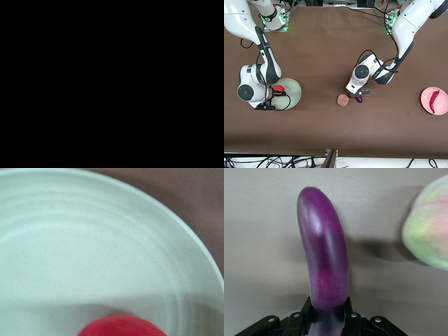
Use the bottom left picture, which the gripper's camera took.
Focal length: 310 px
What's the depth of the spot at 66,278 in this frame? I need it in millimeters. About 211 mm
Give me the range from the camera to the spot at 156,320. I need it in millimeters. About 217 mm
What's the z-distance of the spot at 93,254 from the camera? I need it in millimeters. About 204 mm
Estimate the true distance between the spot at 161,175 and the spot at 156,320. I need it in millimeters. About 101 mm
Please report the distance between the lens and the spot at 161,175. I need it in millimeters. About 190 mm
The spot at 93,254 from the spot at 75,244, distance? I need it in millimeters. About 13 mm
